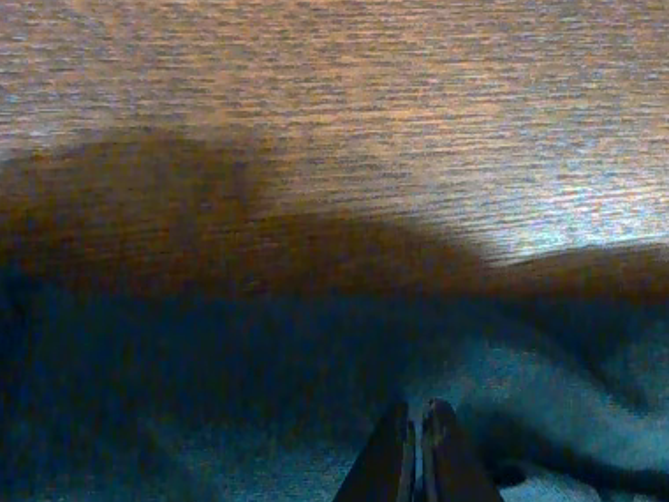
Can you measure point (x=323, y=71) to point (x=356, y=226)?
(a) 6.1 centimetres (b) 1.7 centimetres (c) 3.3 centimetres (d) 11.3 centimetres
c
Estimate depth: point (x=439, y=317).
(a) 11.8 centimetres (b) 25.2 centimetres
a
Need depth of point (x=435, y=229) from the camera.
(a) 3.3 centimetres (b) 12.3 centimetres (c) 6.4 centimetres (d) 1.7 centimetres
b
Estimate how far from the lens point (x=428, y=106) is.
(a) 1.6 centimetres (b) 5.8 centimetres (c) 3.0 centimetres (d) 11.2 centimetres
d
camera to point (x=157, y=191) distance pls
(a) 11.8 centimetres (b) 7.3 centimetres
a
Let me know the depth of point (x=323, y=71).
(a) 6.1 centimetres (b) 10.8 centimetres
b
depth of point (x=356, y=226)
(a) 12.2 centimetres (b) 30.1 centimetres (c) 19.2 centimetres (d) 47.2 centimetres
a
